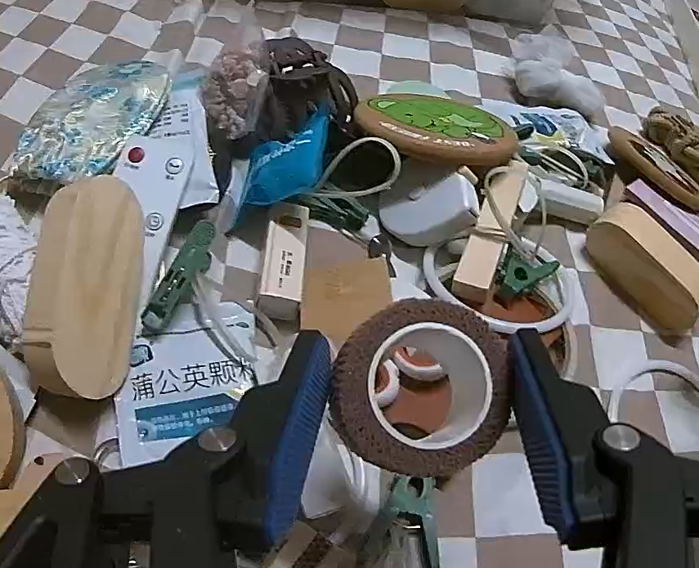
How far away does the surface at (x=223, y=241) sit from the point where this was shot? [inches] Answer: 9.8 in.
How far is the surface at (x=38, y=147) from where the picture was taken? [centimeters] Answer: 21.9 cm.
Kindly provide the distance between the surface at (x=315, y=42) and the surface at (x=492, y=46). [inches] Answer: 6.4 in.
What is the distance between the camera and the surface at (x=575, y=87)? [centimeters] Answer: 33.4 cm.
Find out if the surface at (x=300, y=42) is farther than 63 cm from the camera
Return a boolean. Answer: False
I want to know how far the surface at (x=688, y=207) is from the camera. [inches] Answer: 11.3 in.
